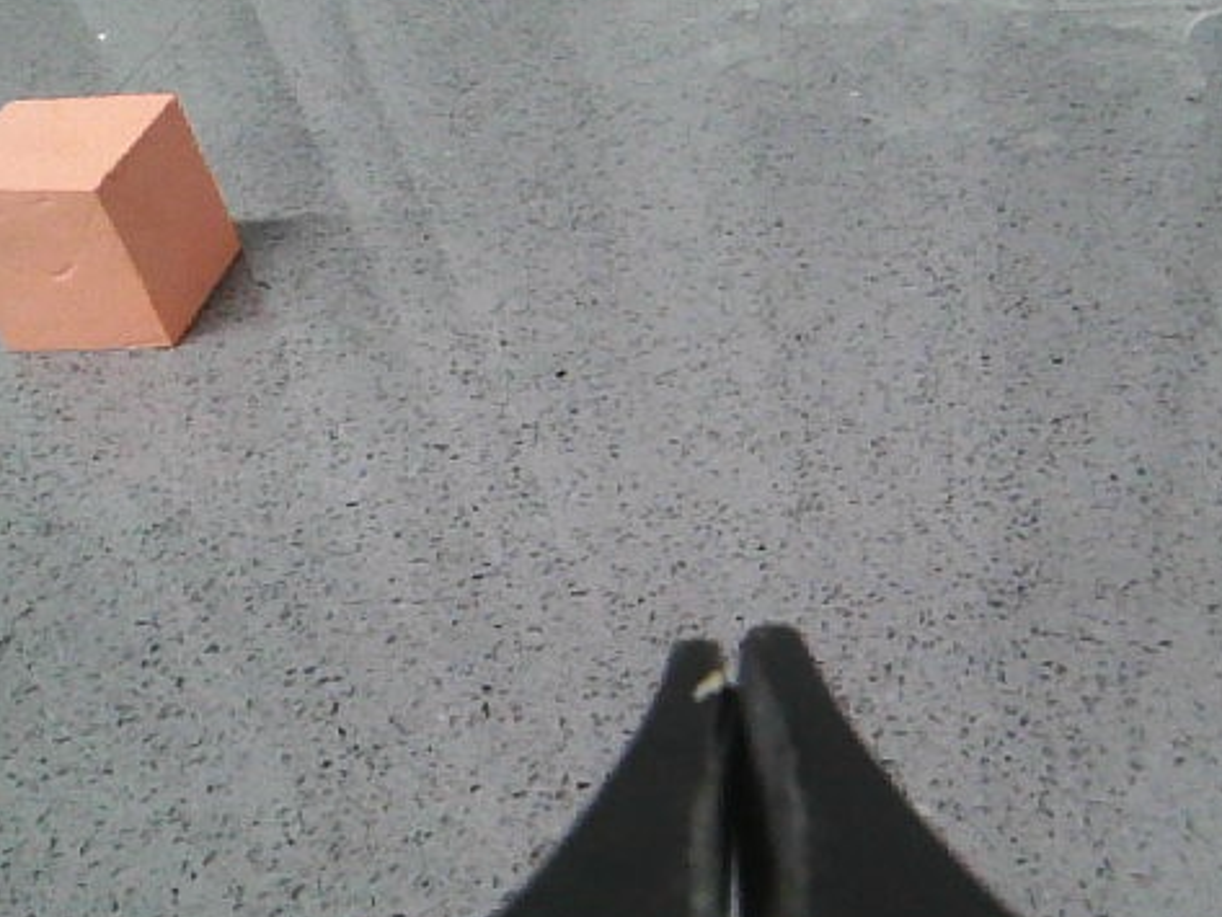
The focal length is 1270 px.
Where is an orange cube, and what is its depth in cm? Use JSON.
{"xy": [81, 218], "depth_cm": 38.8}
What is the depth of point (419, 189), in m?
0.485
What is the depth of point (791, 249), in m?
0.430
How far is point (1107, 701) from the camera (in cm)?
28.2
